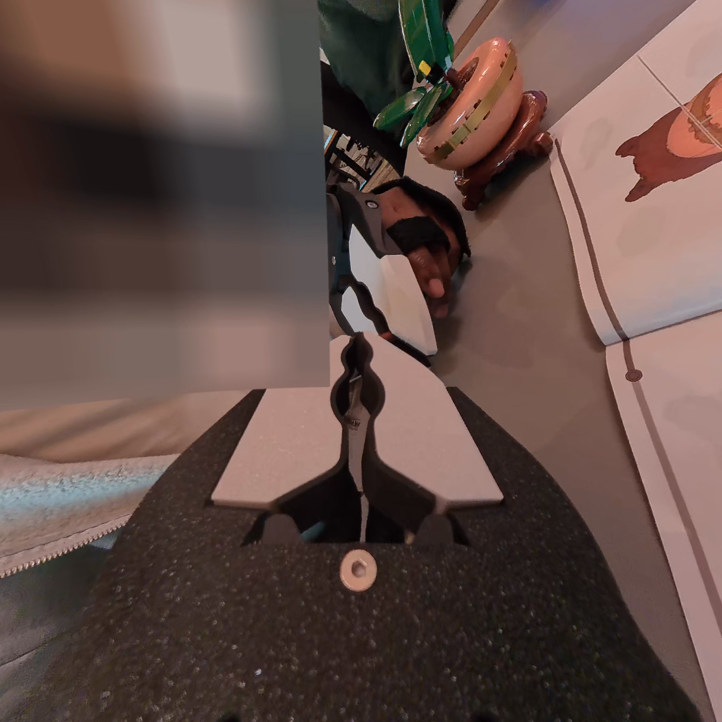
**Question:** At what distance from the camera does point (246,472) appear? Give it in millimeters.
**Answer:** 69mm

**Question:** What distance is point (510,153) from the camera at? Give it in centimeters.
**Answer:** 22.1cm

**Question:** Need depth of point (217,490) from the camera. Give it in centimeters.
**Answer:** 6.5cm

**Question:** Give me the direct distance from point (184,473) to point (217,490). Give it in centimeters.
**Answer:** 1.0cm

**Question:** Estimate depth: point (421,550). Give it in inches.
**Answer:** 2.0in

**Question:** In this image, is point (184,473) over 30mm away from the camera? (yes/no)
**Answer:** Yes

